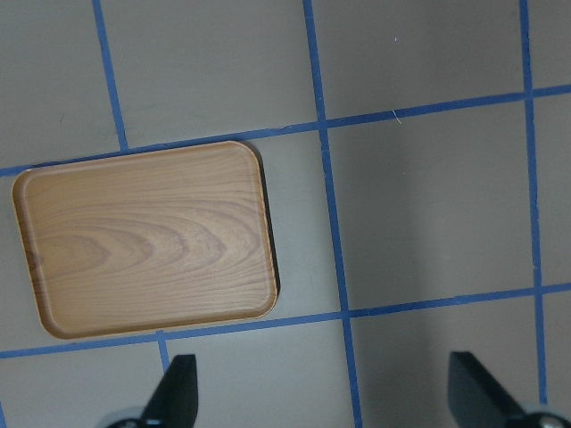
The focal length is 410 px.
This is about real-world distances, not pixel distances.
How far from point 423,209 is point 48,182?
18.29 inches

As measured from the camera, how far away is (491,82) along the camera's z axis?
0.48m

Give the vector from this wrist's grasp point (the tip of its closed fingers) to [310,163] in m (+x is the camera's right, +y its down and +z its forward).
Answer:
(0.015, -0.121, 0.342)

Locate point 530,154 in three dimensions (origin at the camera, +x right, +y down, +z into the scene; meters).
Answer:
(0.289, -0.073, 0.492)

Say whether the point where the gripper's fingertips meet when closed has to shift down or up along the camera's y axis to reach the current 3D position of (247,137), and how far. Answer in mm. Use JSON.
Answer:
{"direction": "up", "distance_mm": 152}

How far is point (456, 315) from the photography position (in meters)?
0.53

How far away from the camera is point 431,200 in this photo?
50.4 cm

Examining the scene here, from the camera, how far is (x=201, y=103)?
496 millimetres

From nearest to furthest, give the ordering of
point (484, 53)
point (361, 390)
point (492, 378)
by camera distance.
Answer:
point (492, 378), point (484, 53), point (361, 390)

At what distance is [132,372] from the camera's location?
0.55 m

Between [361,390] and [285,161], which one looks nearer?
[285,161]

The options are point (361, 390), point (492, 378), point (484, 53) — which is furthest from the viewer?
point (361, 390)

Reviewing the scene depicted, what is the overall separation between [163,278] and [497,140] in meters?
0.44

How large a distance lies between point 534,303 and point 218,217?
0.41m

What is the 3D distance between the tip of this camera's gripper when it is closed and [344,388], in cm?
42.6

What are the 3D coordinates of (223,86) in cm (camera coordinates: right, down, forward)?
(-7.6, -15.4, 49.2)

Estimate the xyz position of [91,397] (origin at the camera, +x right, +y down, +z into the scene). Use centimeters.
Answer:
(-26.6, 24.6, 55.8)

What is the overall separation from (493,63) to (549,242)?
22.7 centimetres

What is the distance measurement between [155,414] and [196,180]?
1.361 ft

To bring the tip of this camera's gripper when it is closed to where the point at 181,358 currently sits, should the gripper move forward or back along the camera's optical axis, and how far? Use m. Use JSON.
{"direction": "back", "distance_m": 0.018}

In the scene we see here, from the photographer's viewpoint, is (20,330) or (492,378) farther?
(20,330)

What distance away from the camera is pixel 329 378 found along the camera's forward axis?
0.54 m

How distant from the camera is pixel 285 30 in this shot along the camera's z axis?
480 mm

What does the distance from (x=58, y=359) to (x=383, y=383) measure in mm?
432

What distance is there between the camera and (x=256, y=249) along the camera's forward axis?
0.52m

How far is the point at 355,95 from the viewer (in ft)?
1.60
